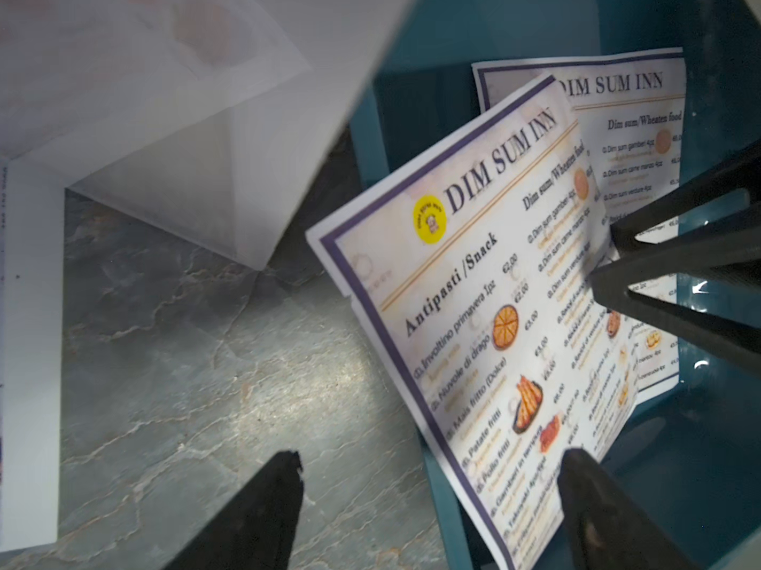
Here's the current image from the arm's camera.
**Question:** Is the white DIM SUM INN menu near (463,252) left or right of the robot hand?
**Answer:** right

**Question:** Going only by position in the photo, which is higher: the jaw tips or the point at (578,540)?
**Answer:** the jaw tips

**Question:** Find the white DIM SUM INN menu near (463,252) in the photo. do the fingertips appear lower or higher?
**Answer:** lower

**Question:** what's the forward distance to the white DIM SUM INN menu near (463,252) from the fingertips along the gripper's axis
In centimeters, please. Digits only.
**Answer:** 4.8

